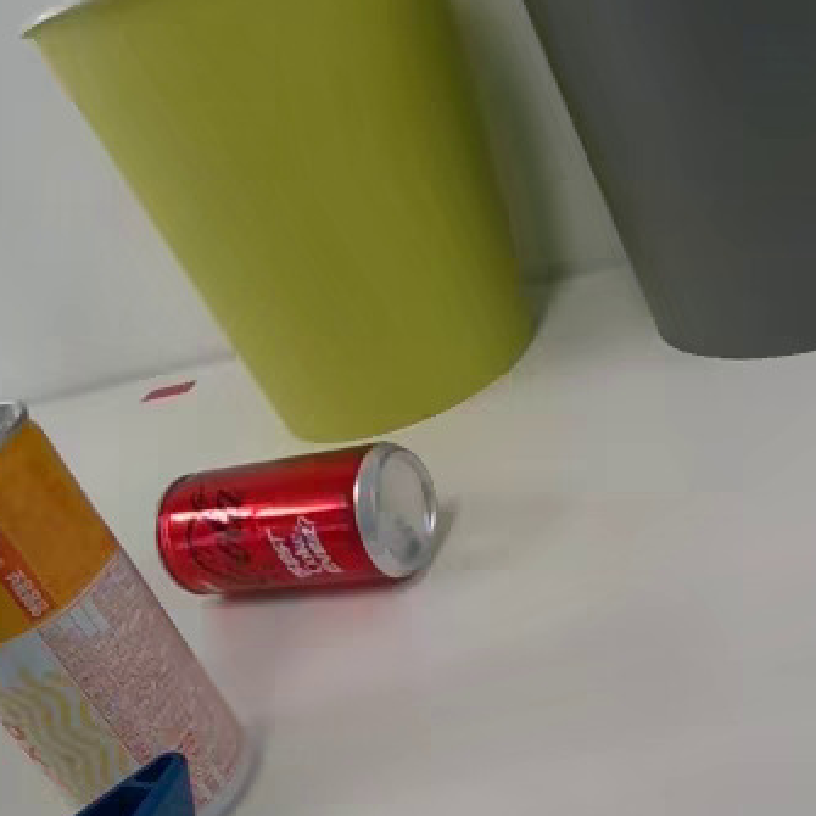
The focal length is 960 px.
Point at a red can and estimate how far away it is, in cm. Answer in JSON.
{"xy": [298, 520], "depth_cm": 34.8}
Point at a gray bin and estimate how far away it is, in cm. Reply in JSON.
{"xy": [749, 25], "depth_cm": 34.6}
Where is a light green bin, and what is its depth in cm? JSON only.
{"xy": [300, 159], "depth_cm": 42.0}
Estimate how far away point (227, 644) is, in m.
0.373
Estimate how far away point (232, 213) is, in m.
0.434
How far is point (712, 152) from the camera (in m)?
0.380
